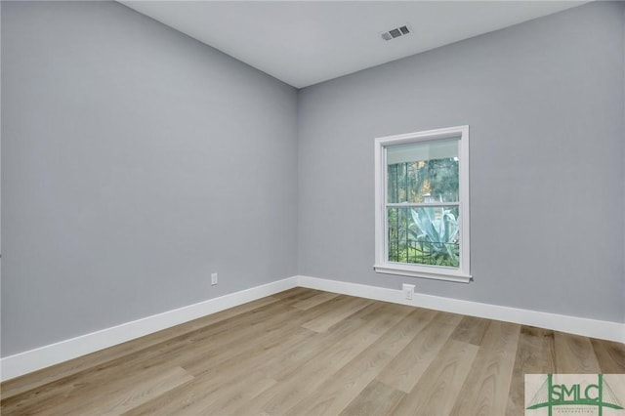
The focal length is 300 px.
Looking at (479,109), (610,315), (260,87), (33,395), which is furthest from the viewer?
(260,87)

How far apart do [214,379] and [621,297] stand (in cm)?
327

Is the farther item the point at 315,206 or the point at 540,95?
the point at 315,206

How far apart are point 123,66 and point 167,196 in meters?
1.17

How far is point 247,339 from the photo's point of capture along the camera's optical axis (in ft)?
8.63

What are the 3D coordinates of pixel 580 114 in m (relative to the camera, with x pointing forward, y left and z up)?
(2.68, -2.36, 0.82)

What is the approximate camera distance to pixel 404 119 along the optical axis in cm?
360

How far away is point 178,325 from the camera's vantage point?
9.67 ft

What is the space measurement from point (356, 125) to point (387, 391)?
3048mm

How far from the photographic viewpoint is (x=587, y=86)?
266cm

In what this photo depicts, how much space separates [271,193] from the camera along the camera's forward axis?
4066mm

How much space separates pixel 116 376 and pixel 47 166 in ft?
5.12

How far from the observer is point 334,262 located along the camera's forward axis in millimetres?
4129

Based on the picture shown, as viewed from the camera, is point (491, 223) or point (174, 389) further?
point (491, 223)

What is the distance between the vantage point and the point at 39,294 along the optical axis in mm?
2143

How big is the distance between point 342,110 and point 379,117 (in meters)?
0.56

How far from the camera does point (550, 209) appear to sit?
2795 millimetres

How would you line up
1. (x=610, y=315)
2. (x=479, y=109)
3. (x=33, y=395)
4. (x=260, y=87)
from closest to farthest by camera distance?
(x=33, y=395), (x=610, y=315), (x=479, y=109), (x=260, y=87)

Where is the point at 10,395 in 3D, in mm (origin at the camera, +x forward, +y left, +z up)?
(1829, 1817, -1130)

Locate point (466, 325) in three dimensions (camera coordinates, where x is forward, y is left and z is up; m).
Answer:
(2.88, -1.46, -1.12)

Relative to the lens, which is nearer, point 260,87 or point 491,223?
point 491,223

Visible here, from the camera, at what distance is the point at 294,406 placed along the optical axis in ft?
5.64

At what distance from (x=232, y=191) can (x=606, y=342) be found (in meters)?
3.73
